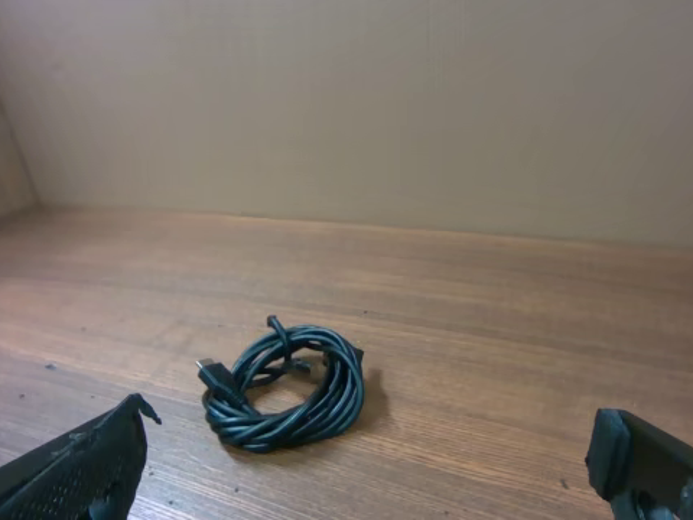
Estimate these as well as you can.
How far off is the surface at [302, 283] from whoever took this picture in inches?

21.5 inches

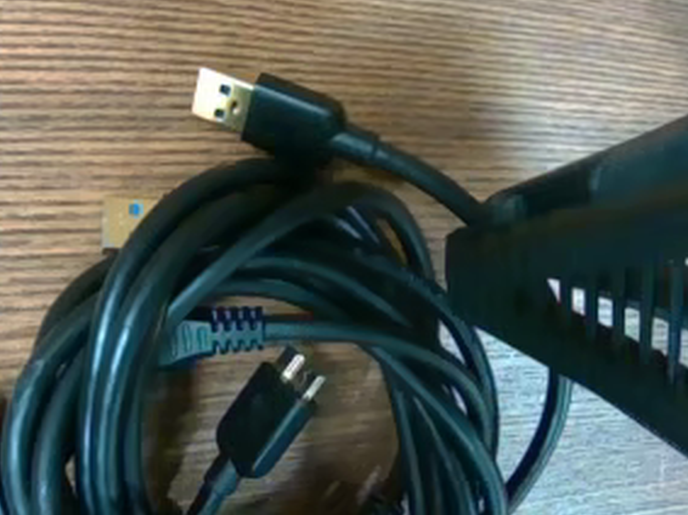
How far off is the surface at [677, 18] from whoever took this picture in inches?

9.2 inches

